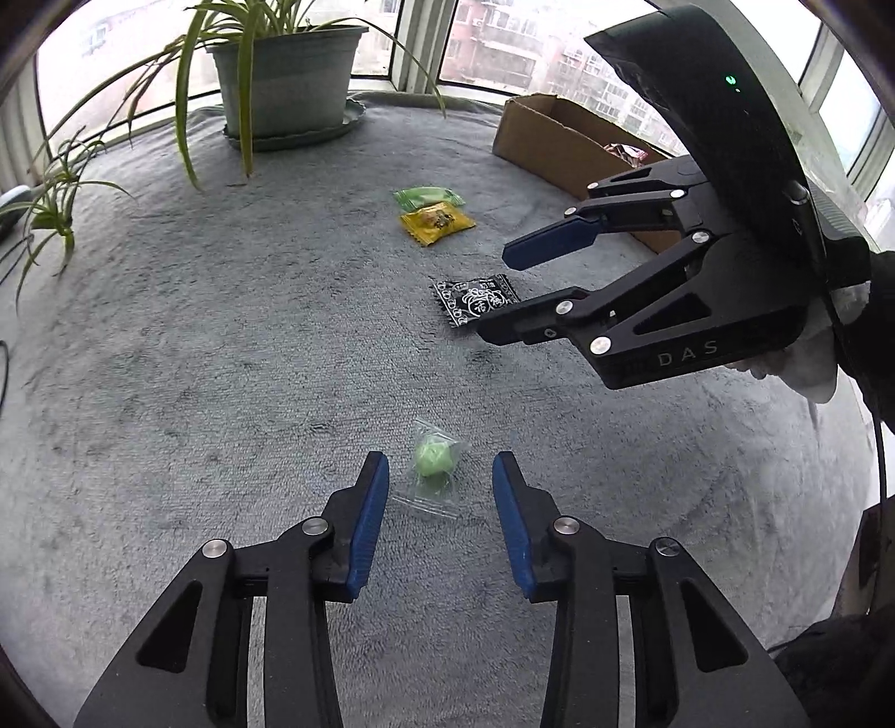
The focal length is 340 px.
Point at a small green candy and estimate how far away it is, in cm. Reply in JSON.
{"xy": [433, 456], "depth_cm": 12.8}
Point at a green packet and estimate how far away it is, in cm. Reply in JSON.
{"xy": [414, 198], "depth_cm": 22.0}
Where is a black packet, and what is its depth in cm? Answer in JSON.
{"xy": [464, 299], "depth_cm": 17.3}
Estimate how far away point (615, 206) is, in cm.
13.8
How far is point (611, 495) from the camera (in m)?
0.142
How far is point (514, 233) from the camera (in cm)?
22.6
